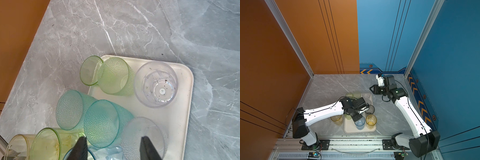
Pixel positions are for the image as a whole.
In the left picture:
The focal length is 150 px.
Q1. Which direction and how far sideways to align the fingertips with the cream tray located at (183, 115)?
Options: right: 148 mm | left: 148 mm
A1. right: 148 mm

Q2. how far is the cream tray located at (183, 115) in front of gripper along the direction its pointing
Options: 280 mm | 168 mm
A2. 168 mm

